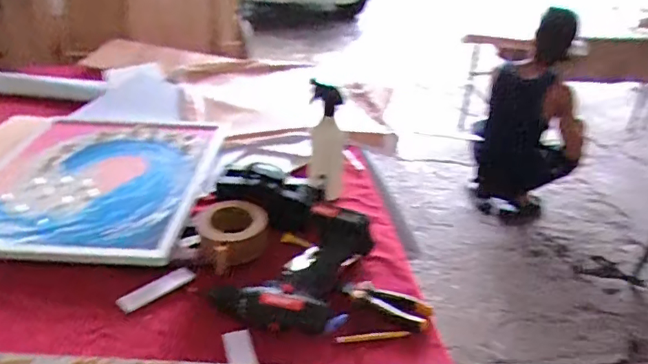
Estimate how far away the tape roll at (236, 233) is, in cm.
86.0
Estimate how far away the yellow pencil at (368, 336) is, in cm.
75.7
